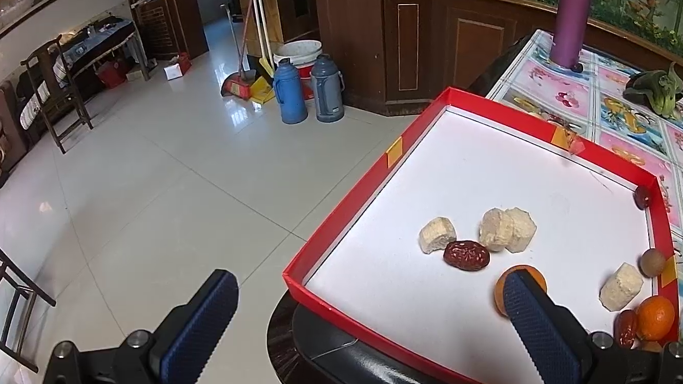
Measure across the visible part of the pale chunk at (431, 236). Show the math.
True span: about 2.5 cm
Endpoints: (419, 243), (453, 226)
Span in pixels = sqrt((453 - 419)^2 + (243 - 226)^2) = 38 px
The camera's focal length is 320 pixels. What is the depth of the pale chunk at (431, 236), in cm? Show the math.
Depth = focal length * true span / span in pixels = 320 * 2.5 / 38 = 21.1 cm
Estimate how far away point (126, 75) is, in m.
2.685
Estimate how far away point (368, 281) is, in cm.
19.4
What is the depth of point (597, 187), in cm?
25.7
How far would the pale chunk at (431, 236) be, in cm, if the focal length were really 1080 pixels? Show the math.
Depth = focal length * true span / span in pixels = 1080 * 2.5 / 38 = 71.1 cm
